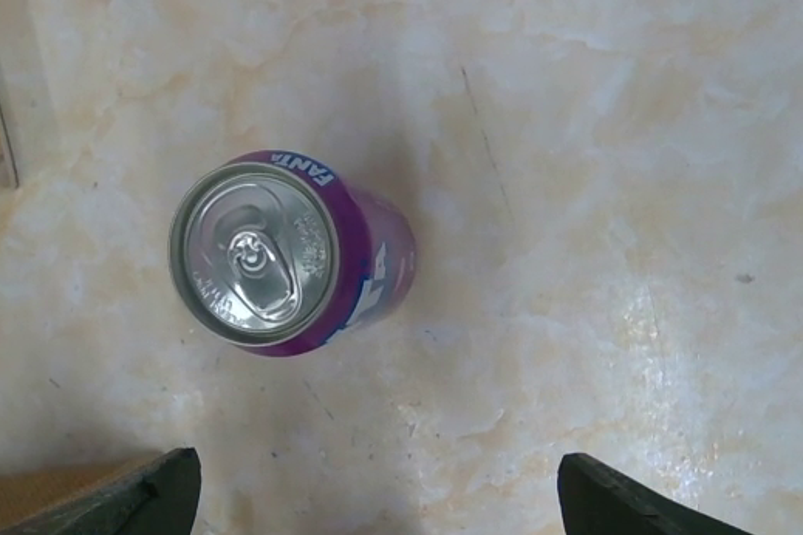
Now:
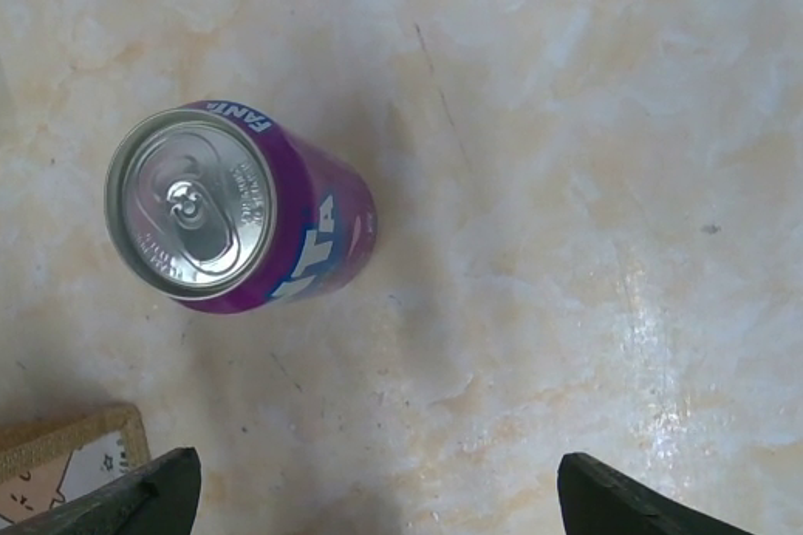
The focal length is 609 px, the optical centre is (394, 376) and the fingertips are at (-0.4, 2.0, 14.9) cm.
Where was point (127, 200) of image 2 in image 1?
[189, 246]
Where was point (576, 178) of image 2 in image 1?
[614, 223]
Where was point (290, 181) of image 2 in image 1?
[351, 235]
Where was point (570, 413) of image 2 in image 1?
[598, 451]
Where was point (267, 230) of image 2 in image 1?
[328, 282]
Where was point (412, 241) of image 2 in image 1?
[450, 279]
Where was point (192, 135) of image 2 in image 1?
[258, 186]
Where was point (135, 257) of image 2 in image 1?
[195, 301]
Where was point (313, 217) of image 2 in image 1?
[370, 268]
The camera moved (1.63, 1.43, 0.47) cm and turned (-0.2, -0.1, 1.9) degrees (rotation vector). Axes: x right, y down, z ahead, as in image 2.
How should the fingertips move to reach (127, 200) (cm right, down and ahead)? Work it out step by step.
Same point in image 1: (189, 246)
Lens distortion: small
With the camera's turn undone = (189, 246) rotated by (0.2, 0.1, -1.9) degrees = (186, 251)
Disparity in x = 186 - 127 = 59 px
Pixels from centre = 186 - 394 = -208 px
Depth = (focal length * move right - pixels from centre * move ahead) / disparity = (609 * 1.63 - (-208) * 0.47) / 59 = (992.67 - (-97.76)) / 59 = 1090.43 / 59 = 18.5 cm
Right of the camera = (x - centre x) * depth / focal length = (127 - 394) * 18.5 / 609 = -8.1 cm
Down from the camera = (y - centre y) * depth / focal length = (200 - 376) * 18.5 / 609 = -5.3 cm
Offset = (right, down, depth) - fingertips = (-8.1, -5.3, 18.5) - (-0.4, 2.0, 14.9) = (-7.7, -7.3, 3.6) cm
Between the fingers? no
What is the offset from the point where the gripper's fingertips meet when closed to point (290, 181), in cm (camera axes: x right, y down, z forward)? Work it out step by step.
Same point in image 1: (351, 235)
Lens distortion: small
With the camera's turn undone = (351, 235) rotated by (0.2, 0.1, -1.9) degrees = (347, 234)
Disparity in x = 347 - 290 = 57 px
Pixels from centre = 347 - 394 = -47 px
Depth = (focal length * move right - pixels from centre * move ahead) / disparity = (609 * 1.63 - (-47) * 0.47) / 57 = (992.67 - (-22.09)) / 57 = 1014.76 / 57 = 17.8 cm
Right of the camera = (x - centre x) * depth / focal length = (290 - 394) * 17.8 / 609 = -3.0 cm
Down from the camera = (y - centre y) * depth / focal length = (181 - 376) * 17.8 / 609 = -5.7 cm
Offset = (right, down, depth) - fingertips = (-3.0, -5.7, 17.8) - (-0.4, 2.0, 14.9) = (-2.6, -7.7, 2.9) cm
Between the fingers? no
